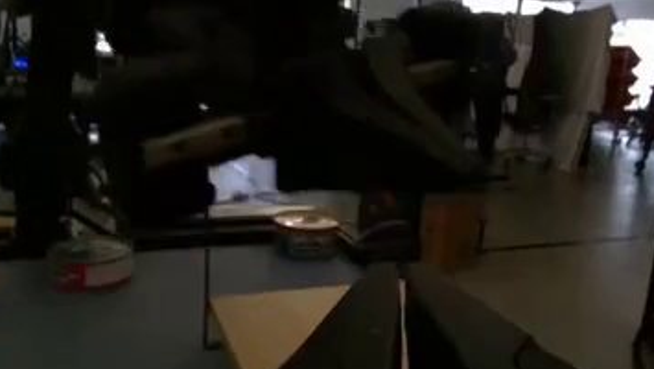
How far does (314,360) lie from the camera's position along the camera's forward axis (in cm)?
6.8

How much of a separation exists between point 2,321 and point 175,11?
0.387 meters

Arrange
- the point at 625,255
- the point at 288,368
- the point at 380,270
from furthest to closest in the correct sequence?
the point at 625,255
the point at 380,270
the point at 288,368

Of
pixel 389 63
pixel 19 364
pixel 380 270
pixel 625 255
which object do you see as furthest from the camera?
pixel 625 255

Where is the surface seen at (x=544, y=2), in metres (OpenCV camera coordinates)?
(1.566, -1.303, 4.287)

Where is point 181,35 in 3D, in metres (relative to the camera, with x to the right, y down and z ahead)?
(-0.067, -0.069, 0.282)

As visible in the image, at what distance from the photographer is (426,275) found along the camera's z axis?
0.098 m

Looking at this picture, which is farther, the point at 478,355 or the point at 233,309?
the point at 233,309

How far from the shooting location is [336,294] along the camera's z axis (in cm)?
52.6

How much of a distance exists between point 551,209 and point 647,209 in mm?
656

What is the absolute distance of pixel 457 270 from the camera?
281.9cm

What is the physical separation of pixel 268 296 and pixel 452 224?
7.912 ft

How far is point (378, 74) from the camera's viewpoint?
0.774ft

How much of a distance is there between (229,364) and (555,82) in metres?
3.677

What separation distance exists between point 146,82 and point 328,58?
74 mm

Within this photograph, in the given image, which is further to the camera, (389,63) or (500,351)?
(389,63)

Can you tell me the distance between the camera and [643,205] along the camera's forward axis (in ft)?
12.827

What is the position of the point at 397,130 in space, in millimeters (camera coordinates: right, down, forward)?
(25, -19, 213)

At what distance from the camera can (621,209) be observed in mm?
3863

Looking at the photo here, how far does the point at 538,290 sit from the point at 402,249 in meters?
2.073

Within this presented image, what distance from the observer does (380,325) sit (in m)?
0.078

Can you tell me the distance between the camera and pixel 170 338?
528 mm

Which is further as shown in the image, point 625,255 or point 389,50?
point 625,255
